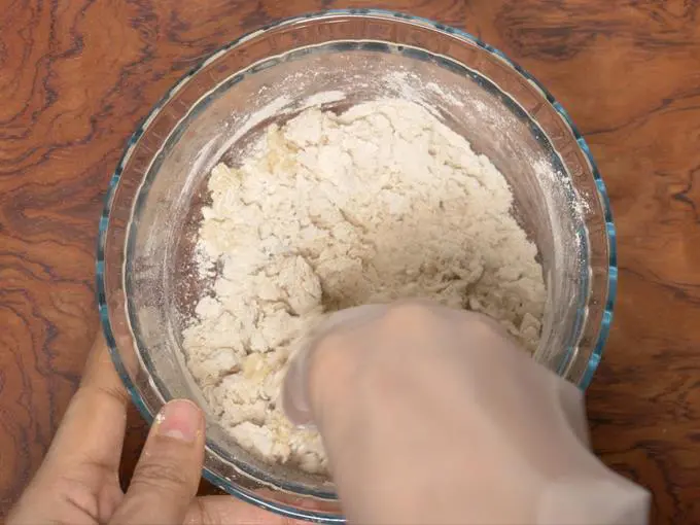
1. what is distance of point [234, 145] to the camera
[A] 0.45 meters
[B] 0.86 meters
A
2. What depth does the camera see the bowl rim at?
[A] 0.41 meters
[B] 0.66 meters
A
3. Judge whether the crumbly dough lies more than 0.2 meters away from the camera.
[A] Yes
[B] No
A
